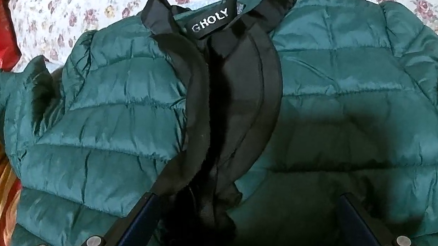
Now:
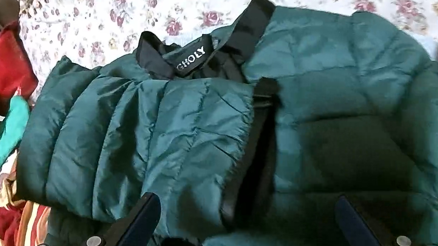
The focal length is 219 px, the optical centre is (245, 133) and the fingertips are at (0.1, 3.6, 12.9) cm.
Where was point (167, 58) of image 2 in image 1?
[180, 19]
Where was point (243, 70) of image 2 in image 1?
[271, 38]
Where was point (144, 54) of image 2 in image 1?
[153, 14]
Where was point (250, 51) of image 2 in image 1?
[278, 21]
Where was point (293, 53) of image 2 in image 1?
[328, 27]
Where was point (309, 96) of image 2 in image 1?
[351, 69]
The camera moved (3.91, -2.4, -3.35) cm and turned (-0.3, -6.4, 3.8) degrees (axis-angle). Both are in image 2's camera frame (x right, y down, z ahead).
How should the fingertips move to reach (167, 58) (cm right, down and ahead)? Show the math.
Same point in image 1: (180, 19)
Lens distortion: too large to triangulate
Depth by eye ≈ 22.4 cm
Right of the camera ≈ -8.7 cm
Down from the camera ≈ -8.3 cm
Offset = (right, down, depth) - fingertips = (-8.7, -8.3, 22.4) - (0.1, 3.6, 12.9) = (-8.8, -11.9, 9.5) cm
Between the fingers? no
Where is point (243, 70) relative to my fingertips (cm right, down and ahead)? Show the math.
Same point in image 1: (271, 38)
Lens distortion: small
With the camera's turn undone = (271, 38) rotated by (0.3, 6.4, -3.8) degrees = (290, 33)
Shift in x = 290 - 243 = 47 px
Pixels from centre = 290 - 245 = 45 px
Depth = (focal length · move right - pixels from centre · move ahead) / shift = (219 · 3.91 - 45 · (-3.35)) / 47 = (856.29 - (-150.75)) / 47 = 1007.04 / 47 = 21.4 cm
Right of the camera ≈ -0.2 cm
Down from the camera ≈ -6.4 cm
Offset = (right, down, depth) - fingertips = (-0.2, -6.4, 21.4) - (0.1, 3.6, 12.9) = (-0.3, -10.0, 8.5) cm
Between the fingers? no
